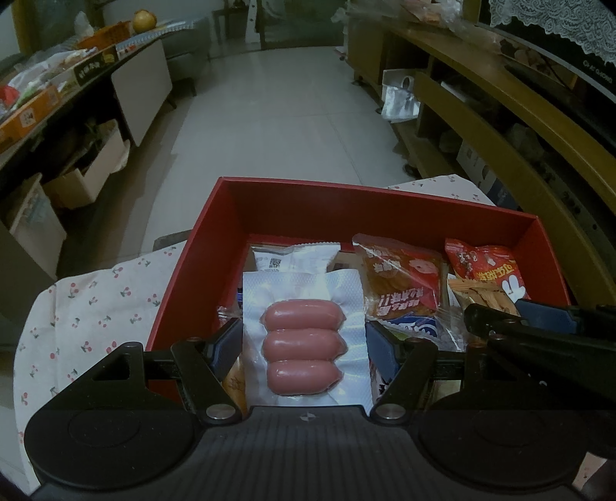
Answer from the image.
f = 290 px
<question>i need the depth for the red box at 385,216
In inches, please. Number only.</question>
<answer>8.8</answer>
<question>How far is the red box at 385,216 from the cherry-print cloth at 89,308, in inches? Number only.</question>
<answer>11.3</answer>
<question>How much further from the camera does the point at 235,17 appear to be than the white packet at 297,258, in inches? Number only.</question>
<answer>73.2</answer>
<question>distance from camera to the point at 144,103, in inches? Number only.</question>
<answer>30.7</answer>
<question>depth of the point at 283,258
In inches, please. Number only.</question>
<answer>8.7</answer>
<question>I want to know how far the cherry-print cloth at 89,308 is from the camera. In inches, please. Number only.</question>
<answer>8.6</answer>
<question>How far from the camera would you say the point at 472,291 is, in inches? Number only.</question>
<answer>6.8</answer>
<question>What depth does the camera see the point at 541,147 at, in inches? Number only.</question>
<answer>11.0</answer>
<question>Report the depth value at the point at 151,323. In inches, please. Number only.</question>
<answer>8.7</answer>
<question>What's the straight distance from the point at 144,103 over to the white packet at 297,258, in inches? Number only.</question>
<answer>37.9</answer>
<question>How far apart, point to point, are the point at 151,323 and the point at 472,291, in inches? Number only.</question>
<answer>10.0</answer>
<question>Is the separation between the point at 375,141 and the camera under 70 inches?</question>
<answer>Yep</answer>
